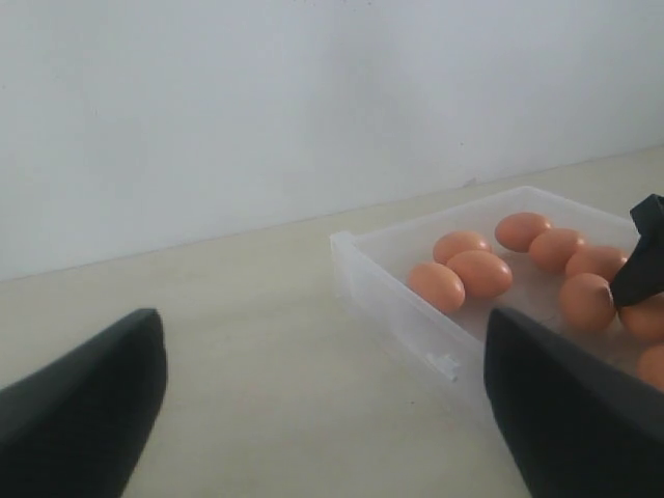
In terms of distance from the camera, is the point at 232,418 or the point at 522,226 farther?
the point at 522,226

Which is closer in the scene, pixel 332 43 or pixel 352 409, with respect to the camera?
pixel 352 409

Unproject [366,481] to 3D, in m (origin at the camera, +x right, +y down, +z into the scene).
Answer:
(0.023, 0.161, 0.323)

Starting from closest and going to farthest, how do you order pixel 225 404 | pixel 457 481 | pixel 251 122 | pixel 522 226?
pixel 457 481 < pixel 225 404 < pixel 522 226 < pixel 251 122

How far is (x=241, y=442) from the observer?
363mm

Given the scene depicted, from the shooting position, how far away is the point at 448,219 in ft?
1.746

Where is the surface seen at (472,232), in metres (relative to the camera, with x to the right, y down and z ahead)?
(0.140, 0.007, 0.504)

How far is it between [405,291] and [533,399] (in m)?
0.291

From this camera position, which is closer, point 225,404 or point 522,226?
point 225,404

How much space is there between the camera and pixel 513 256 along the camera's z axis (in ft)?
1.717

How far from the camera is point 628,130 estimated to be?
821mm

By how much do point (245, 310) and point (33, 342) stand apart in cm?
20.6

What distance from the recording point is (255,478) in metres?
0.334

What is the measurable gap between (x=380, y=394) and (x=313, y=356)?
0.074m

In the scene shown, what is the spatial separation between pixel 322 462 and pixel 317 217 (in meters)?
0.416

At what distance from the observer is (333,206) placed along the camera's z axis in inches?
28.52

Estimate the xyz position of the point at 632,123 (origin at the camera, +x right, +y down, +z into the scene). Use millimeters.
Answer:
(479, -162, 818)

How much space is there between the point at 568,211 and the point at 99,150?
1.707 ft

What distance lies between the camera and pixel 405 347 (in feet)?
1.408

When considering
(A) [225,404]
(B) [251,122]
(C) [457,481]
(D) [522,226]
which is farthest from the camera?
(B) [251,122]

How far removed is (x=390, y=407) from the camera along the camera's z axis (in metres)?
0.377

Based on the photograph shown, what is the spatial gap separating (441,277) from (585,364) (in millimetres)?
352

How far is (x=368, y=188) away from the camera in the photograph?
72.9 centimetres
